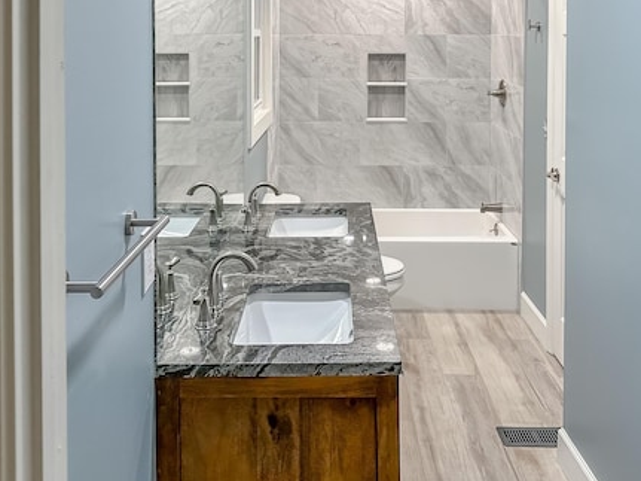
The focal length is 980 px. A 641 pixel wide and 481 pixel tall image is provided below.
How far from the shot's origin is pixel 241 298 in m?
2.66

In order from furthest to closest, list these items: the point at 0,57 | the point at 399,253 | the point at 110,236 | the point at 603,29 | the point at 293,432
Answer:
the point at 399,253, the point at 603,29, the point at 293,432, the point at 110,236, the point at 0,57

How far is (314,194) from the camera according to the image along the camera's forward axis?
6384mm

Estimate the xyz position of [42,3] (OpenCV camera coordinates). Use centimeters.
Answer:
(-26, -22, 91)

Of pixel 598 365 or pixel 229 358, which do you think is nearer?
pixel 229 358

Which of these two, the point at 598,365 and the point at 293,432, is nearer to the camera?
the point at 293,432

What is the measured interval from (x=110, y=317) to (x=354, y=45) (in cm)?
485

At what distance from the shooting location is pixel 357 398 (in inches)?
81.9

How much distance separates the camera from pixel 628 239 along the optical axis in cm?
261

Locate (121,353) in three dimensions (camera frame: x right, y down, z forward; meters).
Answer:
(-0.34, 0.19, 1.70)

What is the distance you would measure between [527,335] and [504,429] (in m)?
1.43

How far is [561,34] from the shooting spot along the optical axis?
471cm

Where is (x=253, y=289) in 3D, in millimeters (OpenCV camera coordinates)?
(-185, 136, 2734)

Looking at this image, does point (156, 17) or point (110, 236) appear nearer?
point (110, 236)

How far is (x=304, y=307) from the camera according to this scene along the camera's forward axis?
8.94 ft

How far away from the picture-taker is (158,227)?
67.9 inches

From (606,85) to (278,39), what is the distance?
12.0 ft

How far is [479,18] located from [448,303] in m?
1.86

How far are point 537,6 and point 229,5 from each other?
229cm

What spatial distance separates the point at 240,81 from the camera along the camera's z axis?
3.70m

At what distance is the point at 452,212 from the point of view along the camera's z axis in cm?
637

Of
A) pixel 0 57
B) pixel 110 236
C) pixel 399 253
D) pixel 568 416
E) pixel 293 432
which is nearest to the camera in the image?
pixel 0 57

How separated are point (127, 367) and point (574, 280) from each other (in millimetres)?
1828
